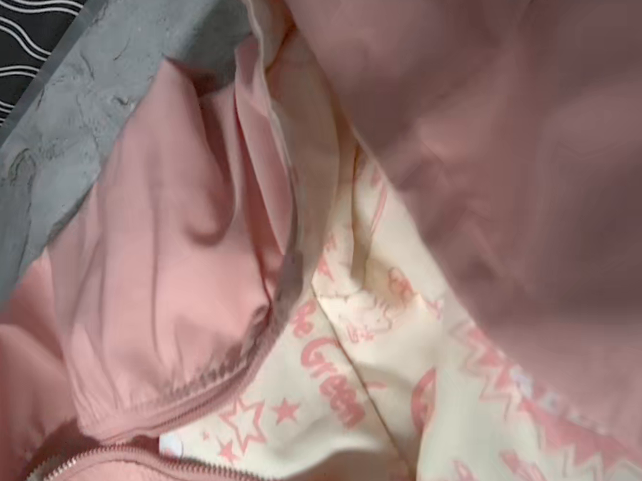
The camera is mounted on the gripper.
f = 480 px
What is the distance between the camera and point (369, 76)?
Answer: Approx. 0.151 meters.
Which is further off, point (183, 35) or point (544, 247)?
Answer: Point (183, 35).
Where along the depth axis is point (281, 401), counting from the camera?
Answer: Approx. 0.196 meters.
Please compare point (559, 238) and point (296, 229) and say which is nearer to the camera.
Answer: Point (559, 238).
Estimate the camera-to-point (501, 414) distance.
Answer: Approx. 0.144 meters.
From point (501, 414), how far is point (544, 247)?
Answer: Approx. 0.048 meters.
